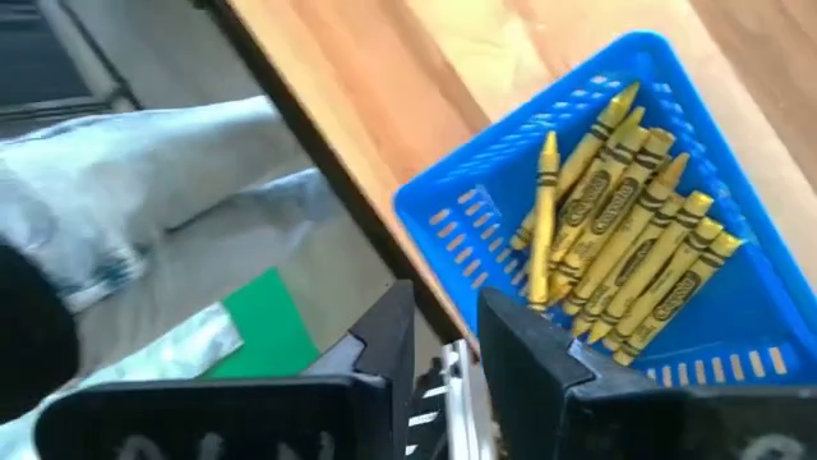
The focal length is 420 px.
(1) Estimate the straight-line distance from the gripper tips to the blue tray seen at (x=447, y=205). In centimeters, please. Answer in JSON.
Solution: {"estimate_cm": 9.1}
